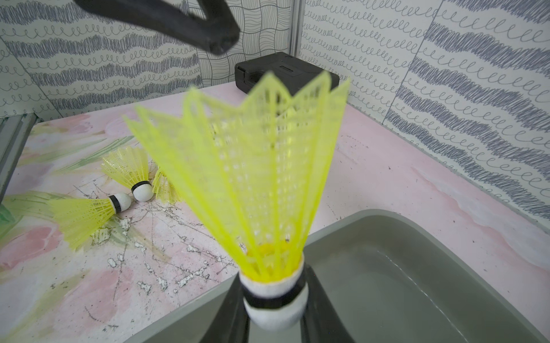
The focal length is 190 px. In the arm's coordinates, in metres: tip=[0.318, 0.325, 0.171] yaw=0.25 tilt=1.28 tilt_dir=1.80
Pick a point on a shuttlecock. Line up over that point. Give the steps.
Shuttlecock: at (125, 166)
Going straight down, the gripper lands at: (261, 334)
Gap right in the picture: about -0.220 m
Gap up in the picture: about 0.178 m
Picture right, in the arm's axes = (cos(yaw), sin(yaw)) = (cos(0.25), sin(0.25)) = (0.969, 0.247)
Picture up, in the arm's axes = (-sin(yaw), cos(yaw)) = (-0.247, 0.969)
Move = gap right * picture right + gap up * picture up = -0.220 * (0.969, 0.247) + 0.178 * (-0.247, 0.969) = (-0.257, 0.118) m
Target = tip + move = (0.318, 0.325) + (-0.257, 0.118) = (0.061, 0.443) m
Distance to move = sqrt((-0.257)^2 + 0.118^2) = 0.283 m
Lined up to begin with (within 0.02 m)? 0.283 >= 0.02, so no
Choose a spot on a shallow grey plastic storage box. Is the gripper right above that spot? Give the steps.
Shallow grey plastic storage box: at (405, 293)
Going straight down, the gripper lands at: (261, 334)
Gap right in the picture: about 0.168 m
Gap up in the picture: about 0.038 m
Picture right, in the arm's axes = (cos(yaw), sin(yaw)) = (cos(0.25), sin(0.25)) = (0.969, 0.247)
Picture up, in the arm's axes = (-sin(yaw), cos(yaw)) = (-0.247, 0.969)
Move = gap right * picture right + gap up * picture up = 0.168 * (0.969, 0.247) + 0.038 * (-0.247, 0.969) = (0.153, 0.078) m
Target = tip + move = (0.318, 0.325) + (0.153, 0.078) = (0.471, 0.403) m
Distance to move = sqrt(0.153^2 + 0.078^2) = 0.172 m
Lined up (within 0.02 m)? 0.172 >= 0.02, so no
